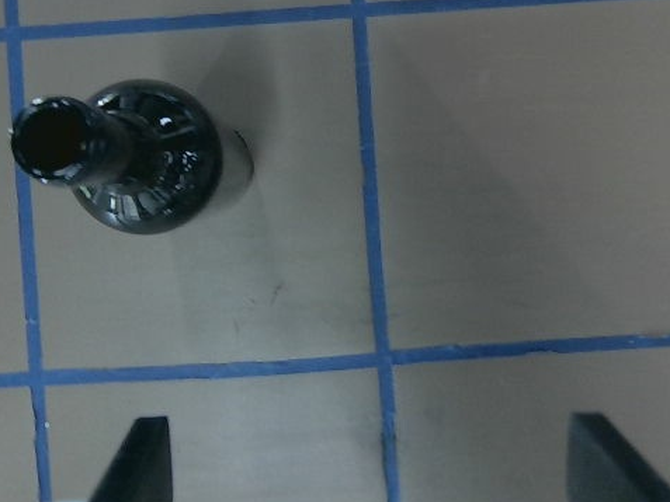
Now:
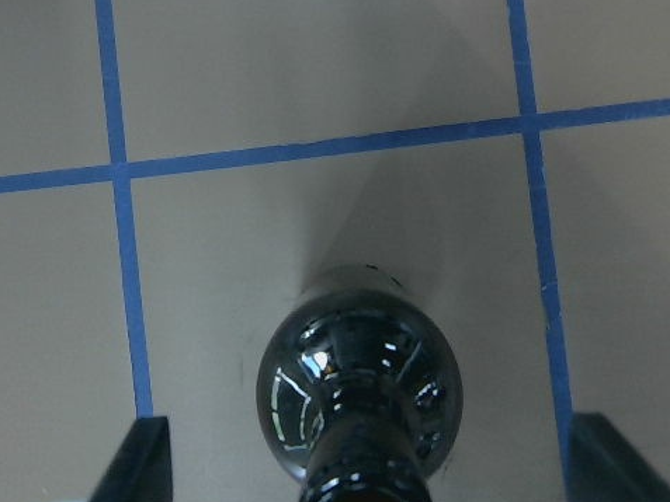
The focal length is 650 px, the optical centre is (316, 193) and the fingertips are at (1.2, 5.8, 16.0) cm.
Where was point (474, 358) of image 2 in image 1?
[302, 201]
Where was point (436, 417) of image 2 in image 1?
[190, 173]
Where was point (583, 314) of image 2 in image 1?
[394, 171]
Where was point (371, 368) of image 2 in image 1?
[146, 118]
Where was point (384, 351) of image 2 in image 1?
[159, 118]
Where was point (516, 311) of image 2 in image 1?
[339, 167]
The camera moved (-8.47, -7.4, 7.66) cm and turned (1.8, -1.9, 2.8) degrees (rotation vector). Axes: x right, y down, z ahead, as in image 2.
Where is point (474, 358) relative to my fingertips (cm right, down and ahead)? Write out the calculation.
Same point in image 1: (302, 201)
Lens distortion: small
With the camera's turn undone = (302, 201) rotated by (-1.8, 1.9, -2.8) degrees = (324, 222)
Disparity in x = 324 − 474 = -150 px
Pixels from centre = 324 − 316 = 8 px
Depth = (focal length × move right − pixels from centre × move ahead) ÷ disparity = (650 × (-8.47) − 8 × 7.66) ÷ (-150) = (-5505.5 − 61.28) ÷ (-150) = -5566.78 ÷ (-150) = 37.1 cm
Right of the camera = (x − centre x) × depth ÷ focal length = (474 − 316) × 37.1 ÷ 650 = 9.0 cm
Down from the camera = (y − centre y) × depth ÷ focal length = (358 − 193) × 37.1 ÷ 650 = 9.4 cm
Offset = (right, down, depth) − fingertips = (9.0, 9.4, 37.1) − (1.2, 5.8, 16.0) = (7.8, 3.6, 21.1) cm
Would the fingertips close on that exact spot? no
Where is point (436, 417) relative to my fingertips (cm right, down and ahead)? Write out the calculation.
Same point in image 1: (190, 173)
Lens distortion: small
With the camera's turn undone = (190, 173) rotated by (-1.8, 1.9, -2.8) degrees = (212, 199)
Disparity in x = 212 − 436 = -224 px
Pixels from centre = 212 − 316 = -104 px
Depth = (focal length × move right − pixels from centre × move ahead) ÷ disparity = (650 × (-8.47) − (-104) × 7.66) ÷ (-224) = (-5505.5 − (-796.64)) ÷ (-224) = -4708.86 ÷ (-224) = 21.0 cm
Right of the camera = (x − centre x) × depth ÷ focal length = (436 − 316) × 21.0 ÷ 650 = 3.9 cm
Down from the camera = (y − centre y) × depth ÷ focal length = (417 − 193) × 21.0 ÷ 650 = 7.2 cm
Offset = (right, down, depth) − fingertips = (3.9, 7.2, 21.0) − (1.2, 5.8, 16.0) = (2.7, 1.4, 5.0) cm
Would the fingertips close on that exact spot? no
